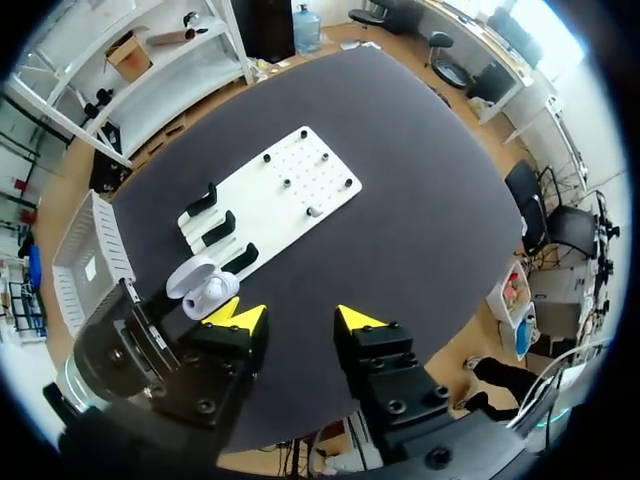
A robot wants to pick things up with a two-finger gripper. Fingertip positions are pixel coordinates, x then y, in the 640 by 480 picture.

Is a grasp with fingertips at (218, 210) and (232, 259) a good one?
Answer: No

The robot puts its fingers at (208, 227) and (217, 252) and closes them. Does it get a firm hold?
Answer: Yes

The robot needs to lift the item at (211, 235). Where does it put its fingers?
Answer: [[216, 221], [230, 242]]

